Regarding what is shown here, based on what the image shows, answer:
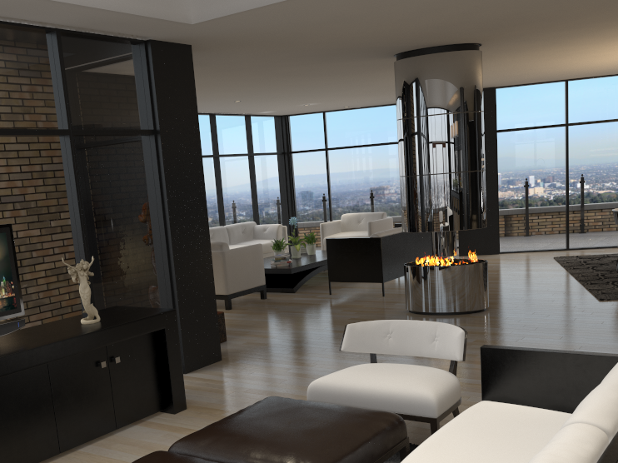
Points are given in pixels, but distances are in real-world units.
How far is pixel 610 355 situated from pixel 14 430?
3.18 m

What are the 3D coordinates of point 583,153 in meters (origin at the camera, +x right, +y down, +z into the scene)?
(4.43, -1.23, 12.38)

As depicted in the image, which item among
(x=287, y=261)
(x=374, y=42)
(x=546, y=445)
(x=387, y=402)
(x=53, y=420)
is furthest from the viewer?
(x=287, y=261)

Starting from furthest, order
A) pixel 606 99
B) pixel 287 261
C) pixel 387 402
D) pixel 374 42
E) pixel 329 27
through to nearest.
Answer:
pixel 606 99, pixel 287 261, pixel 374 42, pixel 329 27, pixel 387 402

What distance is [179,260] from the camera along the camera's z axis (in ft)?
20.1

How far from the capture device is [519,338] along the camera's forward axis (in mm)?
6617

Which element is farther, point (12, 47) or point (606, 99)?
point (606, 99)

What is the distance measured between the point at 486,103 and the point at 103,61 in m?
8.19

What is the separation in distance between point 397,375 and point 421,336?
407 mm

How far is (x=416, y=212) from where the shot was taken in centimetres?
789

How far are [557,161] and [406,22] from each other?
7061 millimetres

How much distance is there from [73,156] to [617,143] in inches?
379

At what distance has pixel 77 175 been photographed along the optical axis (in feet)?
17.5

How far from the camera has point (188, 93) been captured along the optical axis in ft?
20.7

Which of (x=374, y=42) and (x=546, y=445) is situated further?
(x=374, y=42)

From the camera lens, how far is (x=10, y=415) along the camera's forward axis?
4.05 metres

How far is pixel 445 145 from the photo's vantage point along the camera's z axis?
771 centimetres

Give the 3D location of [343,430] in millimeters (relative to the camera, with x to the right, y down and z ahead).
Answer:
(154, 879, 3184)

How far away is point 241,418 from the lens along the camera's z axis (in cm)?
341

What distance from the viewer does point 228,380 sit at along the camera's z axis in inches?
230

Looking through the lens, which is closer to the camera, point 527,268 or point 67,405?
point 67,405

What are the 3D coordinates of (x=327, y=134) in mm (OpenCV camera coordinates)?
(347, -1830, 14372)

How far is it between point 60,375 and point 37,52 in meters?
2.28
